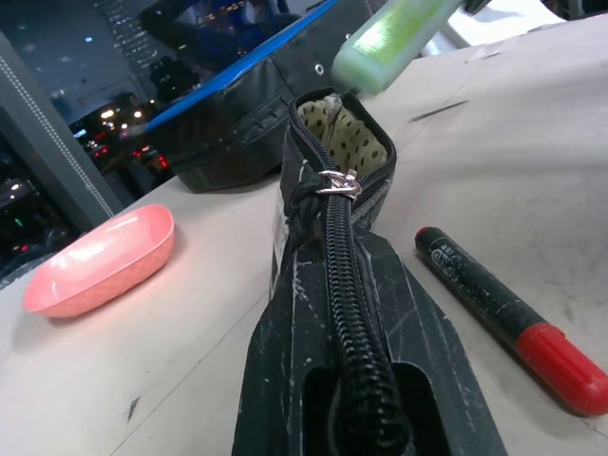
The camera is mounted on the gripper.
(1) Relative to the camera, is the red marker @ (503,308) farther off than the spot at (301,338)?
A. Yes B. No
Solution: A.
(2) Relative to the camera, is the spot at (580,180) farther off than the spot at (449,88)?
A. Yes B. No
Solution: B.
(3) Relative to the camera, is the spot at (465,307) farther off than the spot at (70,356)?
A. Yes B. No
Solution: B.
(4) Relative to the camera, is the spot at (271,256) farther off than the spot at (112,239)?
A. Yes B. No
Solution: B.
